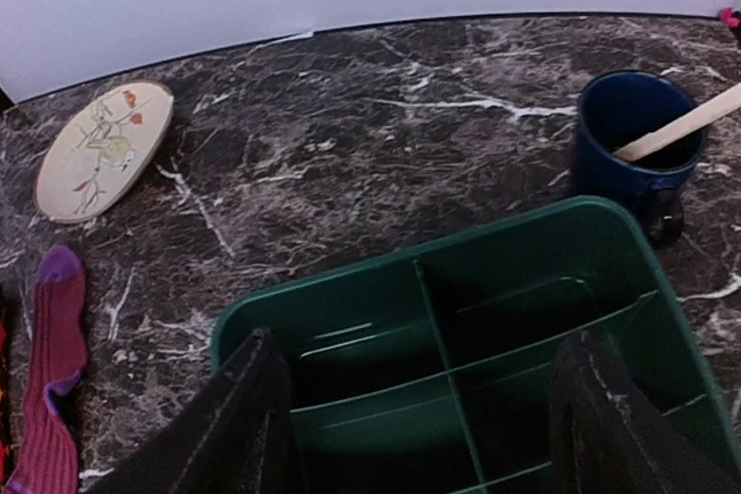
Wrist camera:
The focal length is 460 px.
Query: Would the blue cup be cut away before the middle if you cropped the photo bit by bit from its right side?
Result: yes
Query: If the arm swaps the places of the blue cup and the magenta sock near column 54, row 344, which way does the magenta sock near column 54, row 344 travel in the image, left or right?
Result: right
Query: If you read the image row by row starting at the top edge, which of the blue cup or the magenta sock near column 54, row 344 comes up first?
Result: the blue cup
Query: From which side should air be blown at the magenta sock near column 54, row 344 to move it toward the photo's middle, right or left?
Result: left
Query: Using screen coordinates where y increases downward, is the dy needed to move a cursor from the blue cup to the magenta sock near column 54, row 344 negative or positive?
Result: positive
